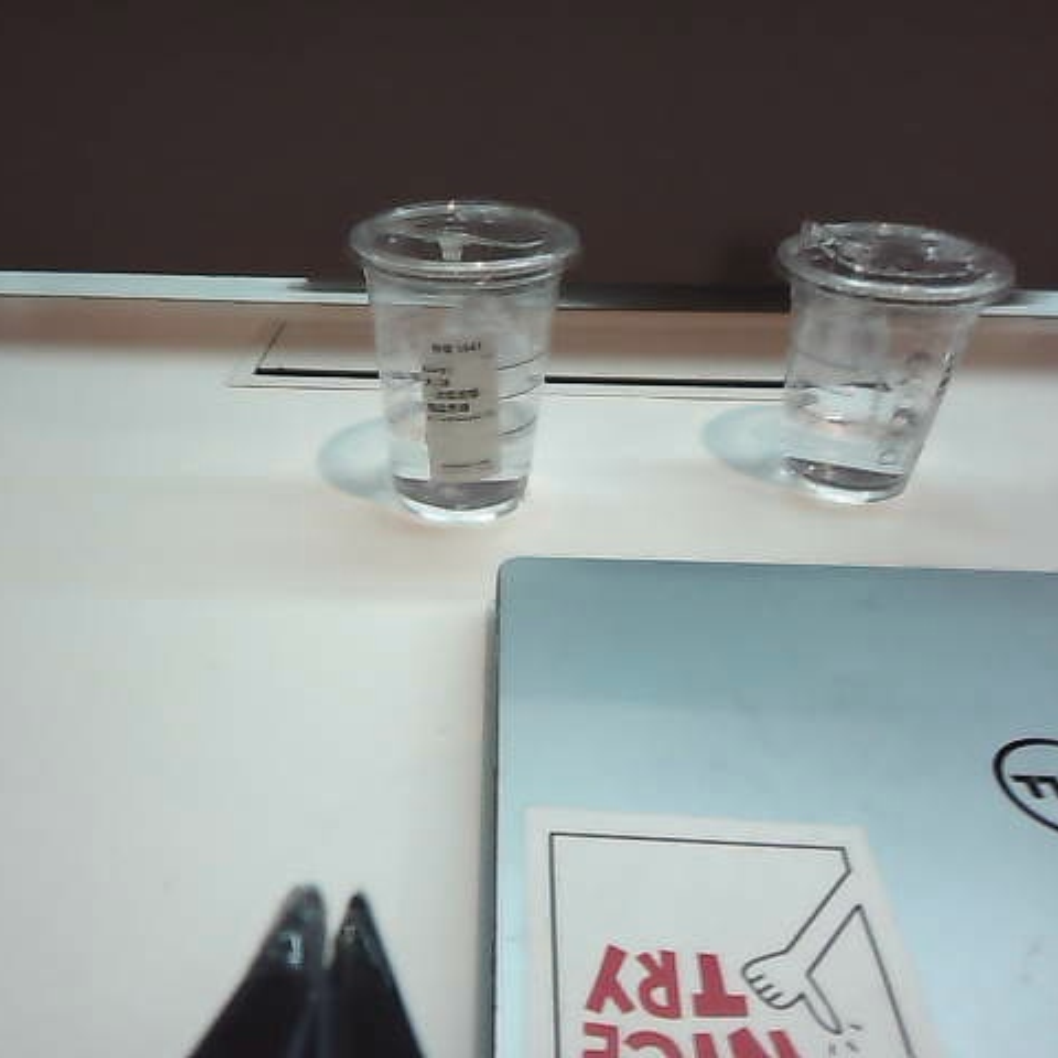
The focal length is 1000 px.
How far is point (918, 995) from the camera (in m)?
0.230
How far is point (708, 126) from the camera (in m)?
0.623
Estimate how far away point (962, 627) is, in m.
0.350
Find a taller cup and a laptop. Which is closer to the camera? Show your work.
Taller cup: pixel (461, 274), depth ~ 38.7 cm
Laptop: pixel (926, 710), depth ~ 31.3 cm
Depths: 31.3 < 38.7
Closer to the camera: laptop
